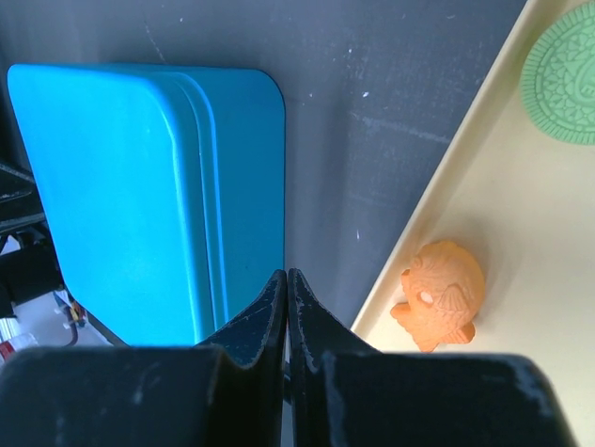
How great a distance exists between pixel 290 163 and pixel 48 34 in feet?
0.881

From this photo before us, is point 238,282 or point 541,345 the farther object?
point 238,282

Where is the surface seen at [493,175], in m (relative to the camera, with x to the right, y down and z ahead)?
(0.079, -0.019, 0.149)

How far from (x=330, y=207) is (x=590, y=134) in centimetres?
11.7

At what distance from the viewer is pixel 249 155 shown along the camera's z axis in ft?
0.621

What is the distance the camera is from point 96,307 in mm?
282

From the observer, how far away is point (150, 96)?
153mm

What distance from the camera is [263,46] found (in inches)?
7.69

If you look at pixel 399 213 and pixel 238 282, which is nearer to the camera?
pixel 399 213

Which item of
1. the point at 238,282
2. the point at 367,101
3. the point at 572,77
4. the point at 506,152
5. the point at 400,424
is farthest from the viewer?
the point at 238,282

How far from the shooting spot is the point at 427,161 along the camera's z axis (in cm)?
16.5

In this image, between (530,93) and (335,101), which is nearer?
(530,93)

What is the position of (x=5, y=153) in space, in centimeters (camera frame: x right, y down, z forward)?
(-37.2, -8.9, 46.4)

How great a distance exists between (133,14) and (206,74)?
0.397 feet

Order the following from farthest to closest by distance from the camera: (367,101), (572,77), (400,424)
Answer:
(367,101) → (572,77) → (400,424)

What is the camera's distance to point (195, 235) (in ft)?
0.571

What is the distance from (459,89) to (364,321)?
125 mm

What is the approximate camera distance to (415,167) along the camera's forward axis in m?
0.169

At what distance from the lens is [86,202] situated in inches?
8.92

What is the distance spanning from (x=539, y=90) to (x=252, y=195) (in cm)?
13.3

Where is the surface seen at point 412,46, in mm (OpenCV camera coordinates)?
(48, -74, 154)

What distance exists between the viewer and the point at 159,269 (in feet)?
0.642

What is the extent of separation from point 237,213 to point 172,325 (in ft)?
0.250
